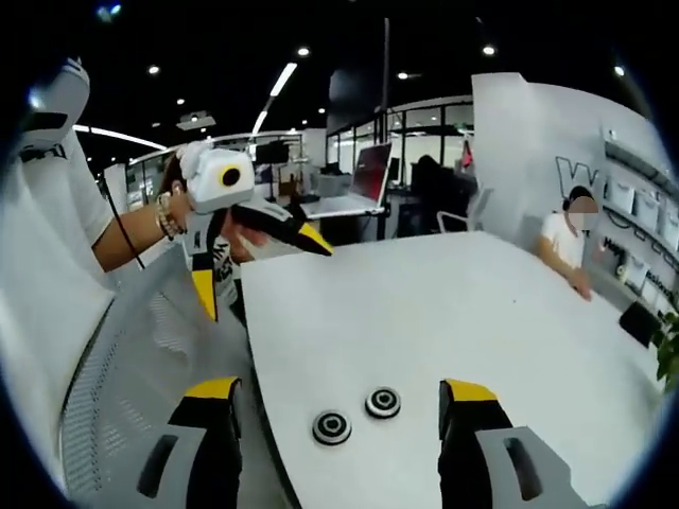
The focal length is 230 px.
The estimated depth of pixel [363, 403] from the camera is 24 cm.
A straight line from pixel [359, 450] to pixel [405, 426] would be 6 cm long.
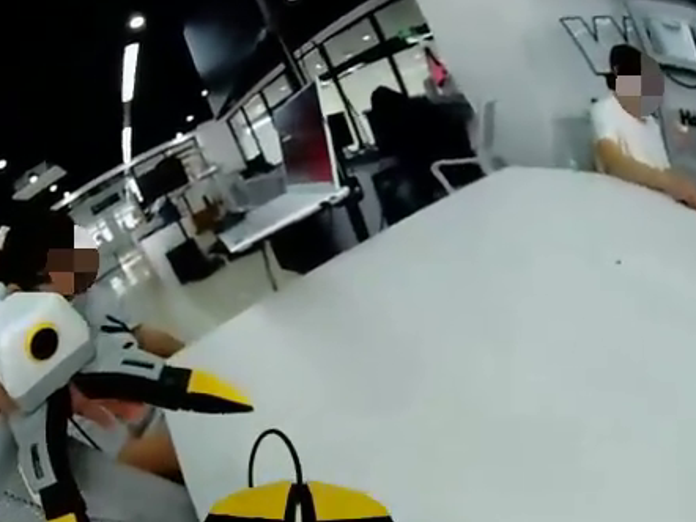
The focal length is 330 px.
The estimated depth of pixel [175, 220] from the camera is 285 cm.
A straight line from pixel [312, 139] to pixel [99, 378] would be 60 cm long.
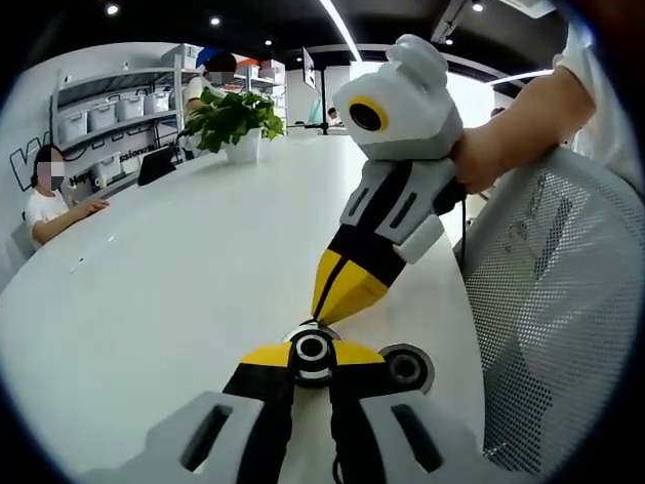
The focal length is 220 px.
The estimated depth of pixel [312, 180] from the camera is 49 cm.
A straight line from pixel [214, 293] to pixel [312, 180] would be 36 cm long.
